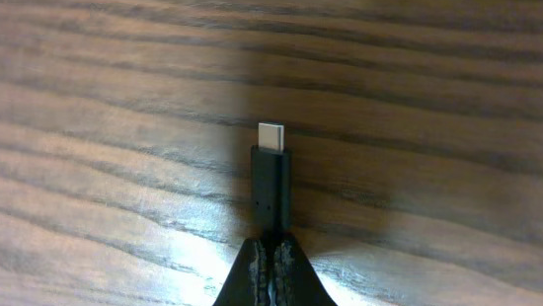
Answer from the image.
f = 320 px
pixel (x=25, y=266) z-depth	0.114m
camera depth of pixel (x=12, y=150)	0.103m
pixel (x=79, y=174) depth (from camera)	0.102m
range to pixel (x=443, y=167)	0.086m
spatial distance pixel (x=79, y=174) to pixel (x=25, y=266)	0.046m
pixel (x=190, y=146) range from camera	0.094m
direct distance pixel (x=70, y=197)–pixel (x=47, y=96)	0.034m
